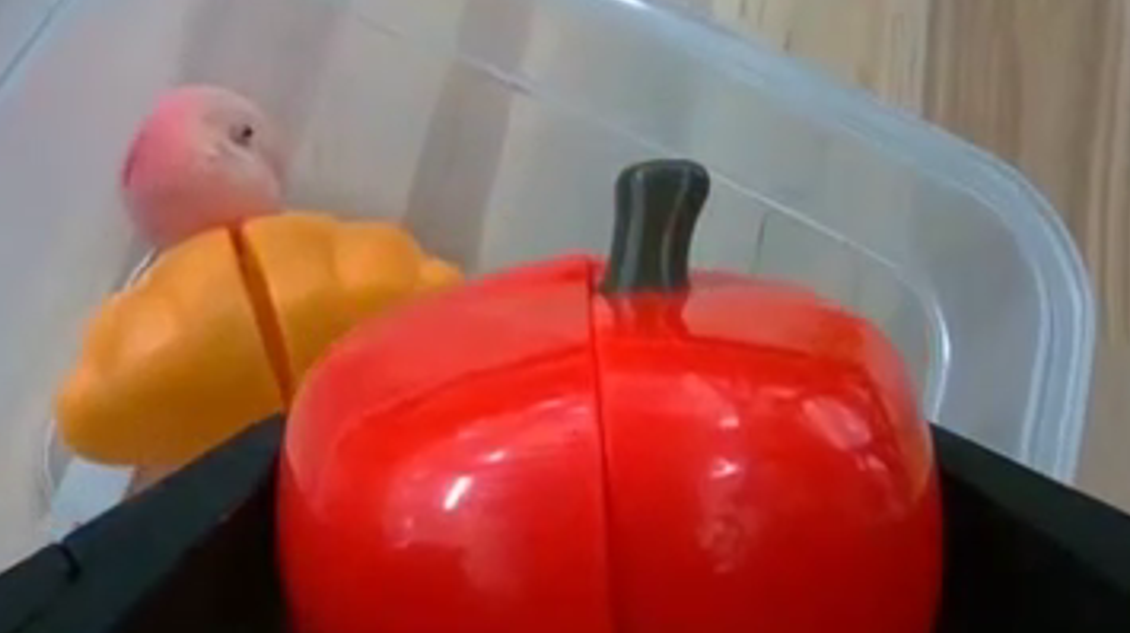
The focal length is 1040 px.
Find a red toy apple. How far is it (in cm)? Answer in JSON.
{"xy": [612, 500], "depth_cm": 6.9}
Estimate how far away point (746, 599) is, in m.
0.07
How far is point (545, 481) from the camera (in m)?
0.07
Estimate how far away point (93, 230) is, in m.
0.21
